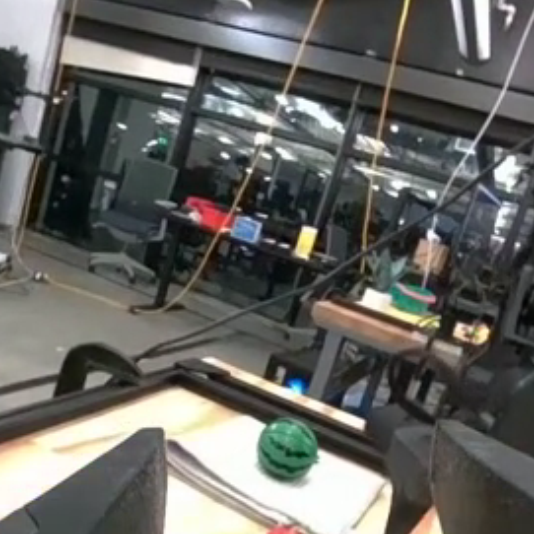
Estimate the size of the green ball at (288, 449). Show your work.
Actual size ≈ 5.8 cm
Edge pixels: (288, 420), (288, 479)
Apparent size = 479 - 420 = 59 px
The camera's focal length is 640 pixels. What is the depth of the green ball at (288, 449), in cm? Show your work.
Distance = focal length × actual size / apparent size = 640 × 5.8 / 59 = 62.9 cm
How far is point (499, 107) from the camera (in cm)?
427.8
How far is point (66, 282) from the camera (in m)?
4.66
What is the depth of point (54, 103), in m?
4.88
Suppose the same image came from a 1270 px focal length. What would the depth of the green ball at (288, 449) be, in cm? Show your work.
Distance = focal length × actual size / apparent size = 1270 × 5.8 / 59 = 124.8 cm
